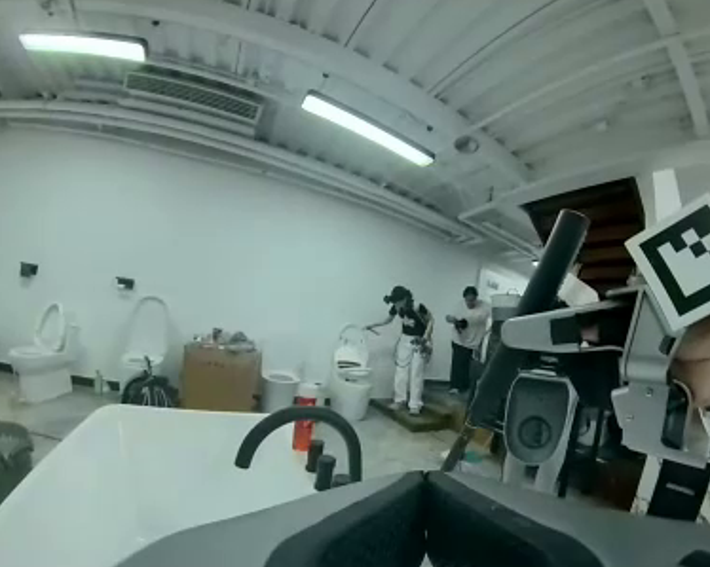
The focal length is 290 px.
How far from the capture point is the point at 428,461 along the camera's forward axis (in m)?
2.704

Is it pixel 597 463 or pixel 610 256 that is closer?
pixel 597 463

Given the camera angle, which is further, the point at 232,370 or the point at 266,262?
the point at 266,262

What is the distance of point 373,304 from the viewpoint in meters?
5.022

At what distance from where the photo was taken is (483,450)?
9.676 feet

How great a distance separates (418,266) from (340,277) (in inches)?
63.55

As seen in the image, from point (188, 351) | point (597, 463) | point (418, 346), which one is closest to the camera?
point (597, 463)

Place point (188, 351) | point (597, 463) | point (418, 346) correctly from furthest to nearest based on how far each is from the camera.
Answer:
1. point (418, 346)
2. point (188, 351)
3. point (597, 463)

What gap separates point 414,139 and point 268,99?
2.006 m

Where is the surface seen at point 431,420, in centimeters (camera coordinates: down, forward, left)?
(200.5, 379.0, -106.8)

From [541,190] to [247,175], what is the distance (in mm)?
4357

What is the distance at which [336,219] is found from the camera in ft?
16.095

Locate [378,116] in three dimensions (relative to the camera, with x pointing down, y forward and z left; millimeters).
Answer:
(-2171, 3561, -224)

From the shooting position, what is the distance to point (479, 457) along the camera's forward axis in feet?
9.091

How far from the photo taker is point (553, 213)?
389.5 cm

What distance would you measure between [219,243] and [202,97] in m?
1.913

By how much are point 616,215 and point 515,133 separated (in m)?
1.940

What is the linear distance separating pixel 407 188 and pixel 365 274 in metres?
1.811

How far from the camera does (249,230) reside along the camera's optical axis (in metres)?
4.340

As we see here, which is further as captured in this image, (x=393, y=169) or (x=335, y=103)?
(x=393, y=169)

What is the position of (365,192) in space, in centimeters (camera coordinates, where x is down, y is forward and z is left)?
(-145.4, 460.2, -13.5)

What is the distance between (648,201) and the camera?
88.68 inches

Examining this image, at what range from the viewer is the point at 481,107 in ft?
9.706
